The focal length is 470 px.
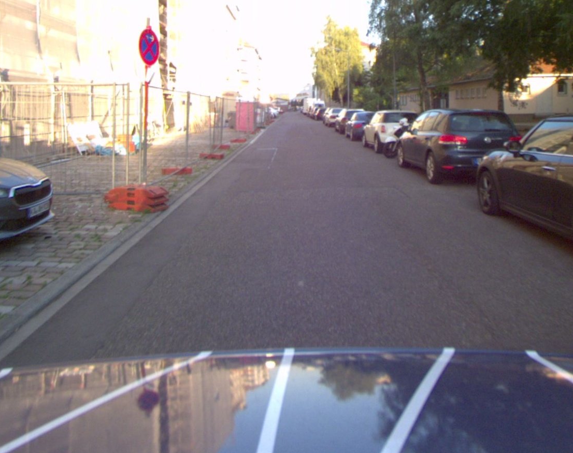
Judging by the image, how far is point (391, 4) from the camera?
26.5 metres

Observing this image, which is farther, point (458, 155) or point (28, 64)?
point (28, 64)

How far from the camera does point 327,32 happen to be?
71.4 metres

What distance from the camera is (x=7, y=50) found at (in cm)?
1388

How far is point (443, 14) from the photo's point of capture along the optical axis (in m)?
15.2

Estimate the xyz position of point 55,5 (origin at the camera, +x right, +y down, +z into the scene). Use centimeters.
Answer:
(-879, -822, 1657)

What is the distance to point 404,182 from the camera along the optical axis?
1017 centimetres

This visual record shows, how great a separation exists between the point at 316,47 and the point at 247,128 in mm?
48603

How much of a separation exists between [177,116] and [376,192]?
21.1m

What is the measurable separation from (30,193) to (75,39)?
12.3m

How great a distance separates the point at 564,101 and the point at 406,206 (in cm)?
3089

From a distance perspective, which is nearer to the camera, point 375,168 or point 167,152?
point 375,168

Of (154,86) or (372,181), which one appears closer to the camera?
(372,181)

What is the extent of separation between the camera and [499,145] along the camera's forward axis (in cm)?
831

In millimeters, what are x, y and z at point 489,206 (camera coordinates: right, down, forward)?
(2749, -287, 6472)

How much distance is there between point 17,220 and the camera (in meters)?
5.22

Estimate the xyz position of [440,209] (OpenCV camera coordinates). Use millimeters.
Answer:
(2421, -293, 7530)

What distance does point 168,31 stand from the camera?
28215mm

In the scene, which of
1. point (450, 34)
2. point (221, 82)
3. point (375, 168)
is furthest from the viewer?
point (221, 82)

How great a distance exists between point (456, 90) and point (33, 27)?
37.2 m

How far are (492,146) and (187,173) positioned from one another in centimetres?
676

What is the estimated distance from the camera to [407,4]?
26.5 m

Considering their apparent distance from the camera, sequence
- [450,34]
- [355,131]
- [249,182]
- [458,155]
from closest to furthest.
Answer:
[458,155], [249,182], [450,34], [355,131]
